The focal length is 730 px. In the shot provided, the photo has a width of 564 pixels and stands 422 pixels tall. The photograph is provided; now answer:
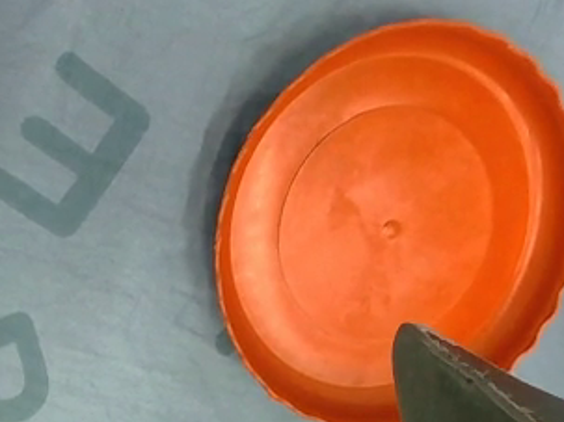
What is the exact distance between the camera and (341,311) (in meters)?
0.32

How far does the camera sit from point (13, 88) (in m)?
0.24

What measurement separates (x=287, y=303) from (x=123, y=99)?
0.360ft

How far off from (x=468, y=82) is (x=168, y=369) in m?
0.17

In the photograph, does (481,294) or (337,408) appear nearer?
(337,408)

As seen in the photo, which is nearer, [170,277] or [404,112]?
[170,277]

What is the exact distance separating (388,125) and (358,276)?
66 millimetres

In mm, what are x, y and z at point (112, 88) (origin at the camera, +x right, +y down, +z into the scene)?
(-62, -45, 262)

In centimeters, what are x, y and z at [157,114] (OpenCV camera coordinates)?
(-4.7, -3.6, 27.1)

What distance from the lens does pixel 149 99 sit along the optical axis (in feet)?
0.88

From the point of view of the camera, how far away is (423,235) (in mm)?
335

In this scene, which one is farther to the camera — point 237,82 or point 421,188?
point 421,188

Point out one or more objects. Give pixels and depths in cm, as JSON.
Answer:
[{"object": "mat", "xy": [134, 26], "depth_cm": 26.2}]

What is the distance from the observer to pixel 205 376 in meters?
0.30

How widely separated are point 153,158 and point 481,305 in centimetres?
17.5

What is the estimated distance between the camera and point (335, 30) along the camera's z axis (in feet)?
0.98

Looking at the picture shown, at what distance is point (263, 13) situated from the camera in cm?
28.4

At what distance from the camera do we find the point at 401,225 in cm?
32.9
